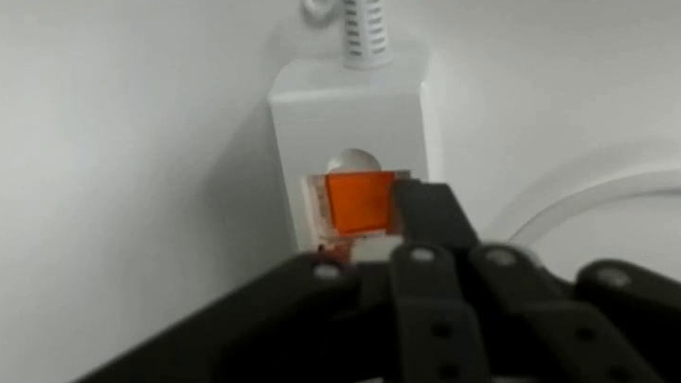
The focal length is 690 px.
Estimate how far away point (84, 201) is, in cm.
29.4
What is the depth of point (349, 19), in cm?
22.4
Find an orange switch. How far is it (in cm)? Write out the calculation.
Location: (359, 191)
Opposite edges: (360, 172), (363, 233)
Span in pixels = √((363 - 360)² + (233 - 172)²) = 61 px
Actual span ≈ 2.1 cm
Distance = focal length × actual span / span in pixels = 690 × 2.1 / 61 = 23.8 cm
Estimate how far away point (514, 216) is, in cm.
25.9
